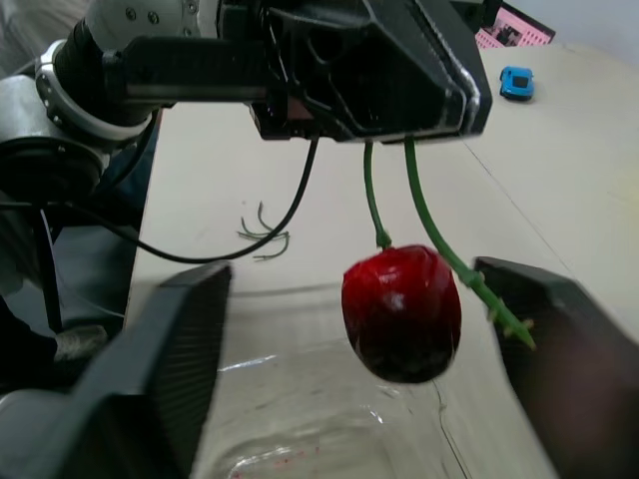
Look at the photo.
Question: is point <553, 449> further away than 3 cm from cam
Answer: Yep

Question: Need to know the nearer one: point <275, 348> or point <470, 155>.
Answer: Point <275, 348>

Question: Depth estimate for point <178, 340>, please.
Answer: 6.6 cm

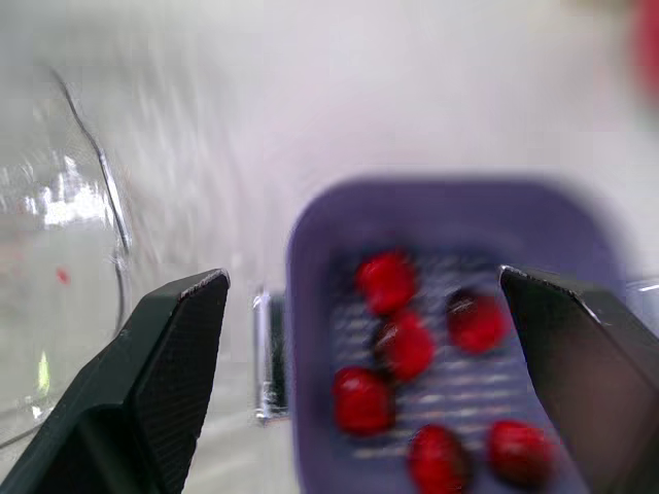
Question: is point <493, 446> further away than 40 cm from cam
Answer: Nope

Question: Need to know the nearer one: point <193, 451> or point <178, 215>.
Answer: Point <193, 451>

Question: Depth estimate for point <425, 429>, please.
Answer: 18.6 cm

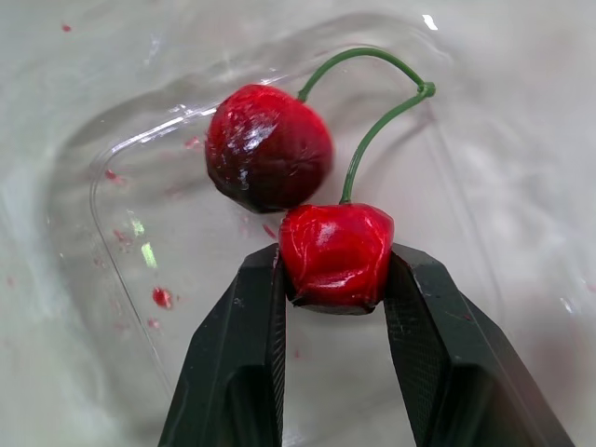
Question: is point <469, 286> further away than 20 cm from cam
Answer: Nope

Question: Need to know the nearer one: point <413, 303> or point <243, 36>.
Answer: Point <413, 303>

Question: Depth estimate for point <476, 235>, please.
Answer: 10.7 cm

